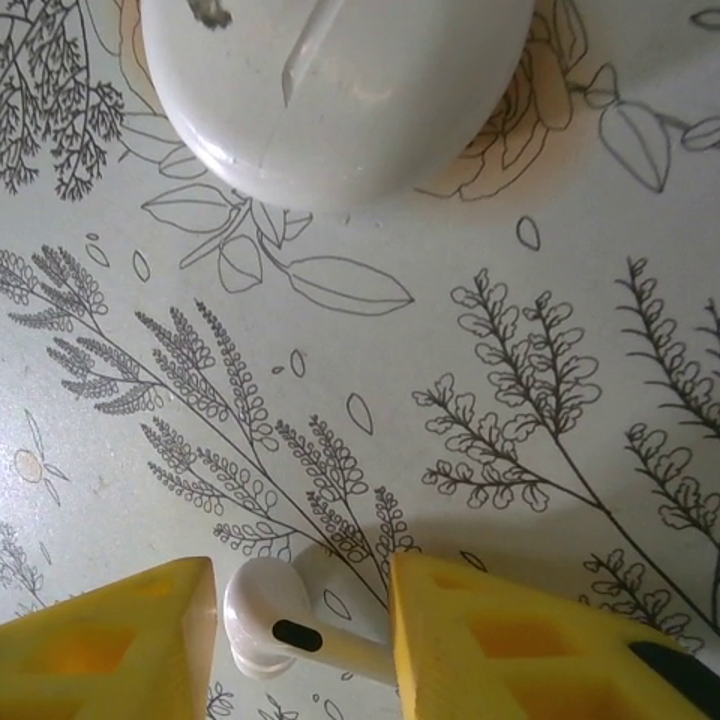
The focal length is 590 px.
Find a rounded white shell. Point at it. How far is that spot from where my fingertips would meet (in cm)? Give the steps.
Where the fingertips would meet: pixel (302, 582), depth ≈ 9.3 cm
Rounded white shell: pixel (336, 92), depth ≈ 6.5 cm
Ahead = object depth - fingertip depth = 6.5 - 9.3 = -2.8 cm
Right of the fingertips ≈ 0.3 cm
Down from the fingertips ≈ -6.5 cm
Total distance = sqrt(ahead^2 + right^2 + down^2) = sqrt((-2.8)^2 + 0.3^2 + (-6.5)^2) = 7.1 cm
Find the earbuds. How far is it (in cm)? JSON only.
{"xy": [284, 630], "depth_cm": 9.2}
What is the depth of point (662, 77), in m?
0.07
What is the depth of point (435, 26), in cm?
6.0
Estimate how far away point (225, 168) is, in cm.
7.7
